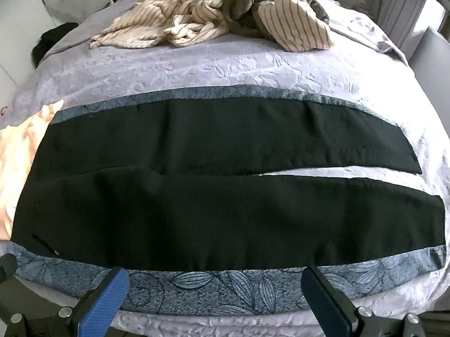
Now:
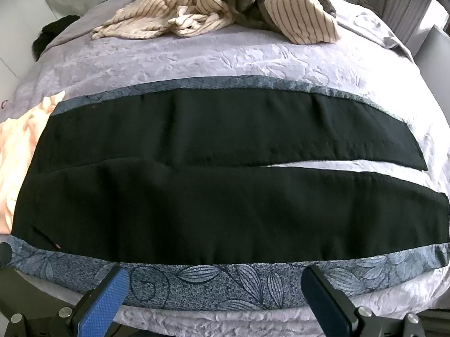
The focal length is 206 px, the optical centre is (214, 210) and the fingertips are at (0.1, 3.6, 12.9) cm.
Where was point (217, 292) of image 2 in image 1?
[210, 298]
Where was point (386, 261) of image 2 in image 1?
[379, 265]
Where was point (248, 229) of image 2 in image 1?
[241, 236]
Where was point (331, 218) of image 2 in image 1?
[324, 224]
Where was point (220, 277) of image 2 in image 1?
[213, 283]
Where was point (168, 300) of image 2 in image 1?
[163, 305]
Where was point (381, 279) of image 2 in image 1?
[374, 283]
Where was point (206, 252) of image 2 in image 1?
[200, 258]
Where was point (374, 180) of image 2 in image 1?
[366, 186]
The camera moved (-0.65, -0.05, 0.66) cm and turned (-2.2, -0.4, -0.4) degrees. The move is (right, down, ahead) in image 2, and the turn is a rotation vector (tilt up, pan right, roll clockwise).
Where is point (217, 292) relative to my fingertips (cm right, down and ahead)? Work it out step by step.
In image 1: (210, 298)
Lens distortion: small
Corrected for the turn = (210, 298) rotated by (2.2, 0.4, 0.4) degrees = (211, 289)
Shift in x = 211 - 217 = -6 px, too small to triangulate
Depth by eye ~ 21.7 cm
Right of the camera ~ 0.3 cm
Down from the camera ~ 9.3 cm
Offset = (right, down, depth) - fingertips = (0.3, 9.3, 21.7) - (0.1, 3.6, 12.9) = (0.2, 5.7, 8.8) cm
Would the fingertips close on that exact spot? no
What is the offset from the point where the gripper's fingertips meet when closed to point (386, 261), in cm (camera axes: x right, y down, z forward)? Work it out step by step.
In image 1: (379, 265)
Lens distortion: too large to triangulate
Depth by eye ~ 20.2 cm
Right of the camera ~ 23.6 cm
Down from the camera ~ 7.0 cm
Offset = (right, down, depth) - fingertips = (23.6, 7.0, 20.2) - (0.1, 3.6, 12.9) = (23.5, 3.4, 7.3) cm
Would the fingertips close on that exact spot? no
